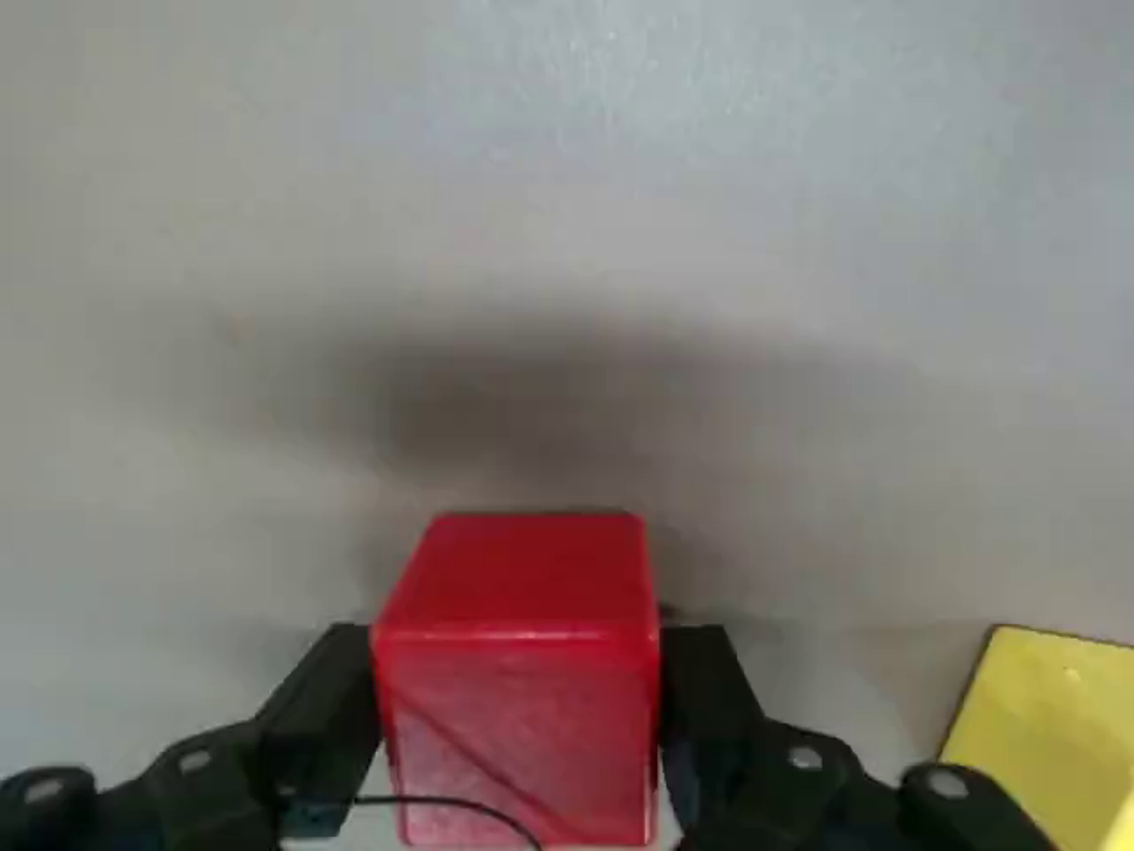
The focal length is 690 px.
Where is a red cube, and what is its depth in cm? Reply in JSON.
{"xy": [514, 639], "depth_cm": 11.0}
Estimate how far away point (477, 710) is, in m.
0.113
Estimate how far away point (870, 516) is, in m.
0.157
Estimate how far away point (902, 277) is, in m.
0.141
